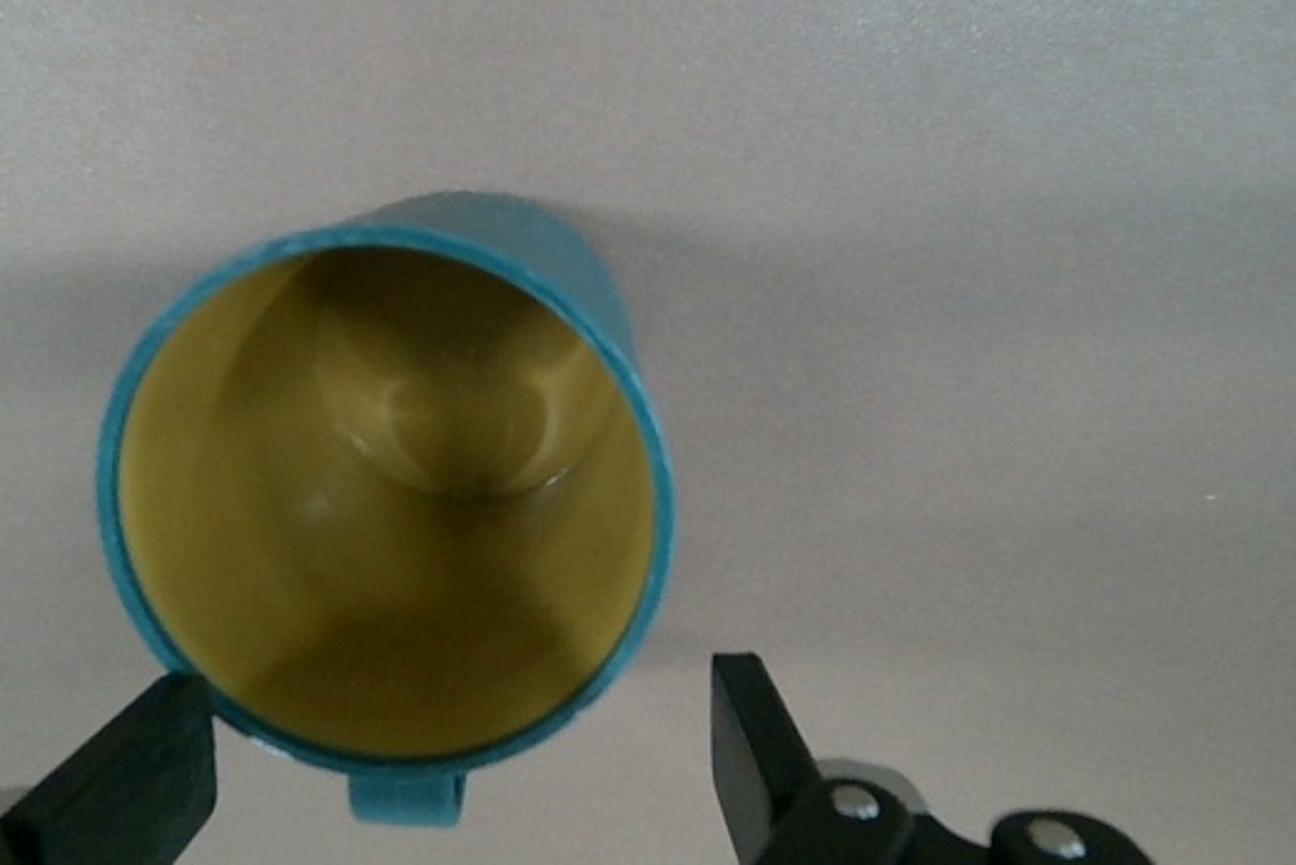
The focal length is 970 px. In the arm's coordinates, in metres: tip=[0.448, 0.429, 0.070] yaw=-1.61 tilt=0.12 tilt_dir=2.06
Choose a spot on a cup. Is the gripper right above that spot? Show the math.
Cup: pixel (385, 487)
Going straight down, the gripper lands at: (461, 681)
Offset right in the image ≈ -0.023 m
Offset up in the image ≈ 0.018 m
Image right, in the arm's axes = (cos(yaw), sin(yaw)) = (cos(-1.61), sin(-1.61)) = (-0.039, -0.999)
Image up, in the arm's axes = (-sin(yaw), cos(yaw)) = (0.999, -0.039)
Move = offset right × image right + offset up × image up = -0.023 × (-0.039, -0.999) + 0.018 × (0.999, -0.039) = (0.019, 0.022) m
Goal = tip + move = (0.448, 0.429) + (0.019, 0.022) = (0.467, 0.451) m
Length of the move = √(0.019² + 0.022²) = 0.029 m
Lined up (within 0.02 m)? 0.029 ≥ 0.02, so no
